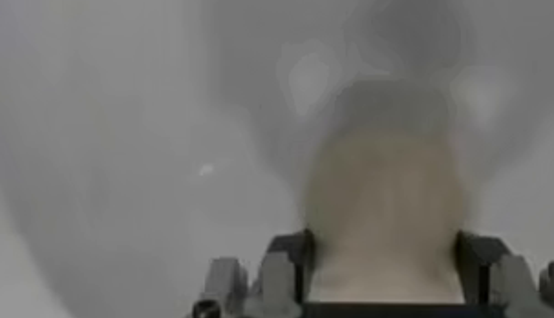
Would you say the bun at x=383, y=205 sits under 370 mm away from the camera? (yes/no)
Answer:
yes
depth from camera for pixel x=256, y=187
Measure in millimetres.
Answer:
252
how far away is pixel x=245, y=262 from the camera in this shot
Measure in millimetres.
Answer:
259
Is pixel x=101, y=125 less than 100 mm from the camera? (yes/no)
Answer:
no
How far is pixel x=90, y=201 from where the picture was taken (millimetres)?
Answer:
243
What distance separates pixel x=125, y=110 from the camera (millimetres)?
Answer:
242
Let me know the depth of pixel x=324, y=33. Measure in millimetres.
Answer:
240
How far from the camera would you say pixel x=236, y=200 is (millimetres)?
Answer:
253
